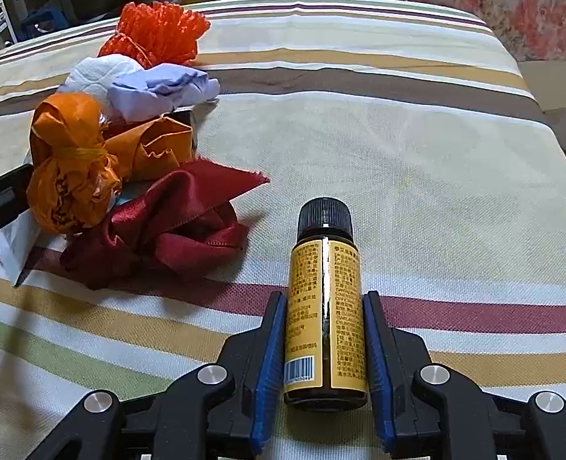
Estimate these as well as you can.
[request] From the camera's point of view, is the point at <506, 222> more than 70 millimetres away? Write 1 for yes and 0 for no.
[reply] 1
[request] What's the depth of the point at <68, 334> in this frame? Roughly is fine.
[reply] 129 millimetres
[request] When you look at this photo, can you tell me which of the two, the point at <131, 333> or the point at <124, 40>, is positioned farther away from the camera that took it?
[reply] The point at <124, 40>
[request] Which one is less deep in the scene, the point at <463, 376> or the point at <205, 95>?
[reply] The point at <463, 376>
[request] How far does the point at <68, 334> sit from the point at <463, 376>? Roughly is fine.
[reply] 137 millimetres
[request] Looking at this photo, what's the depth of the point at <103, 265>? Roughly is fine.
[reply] 133 millimetres
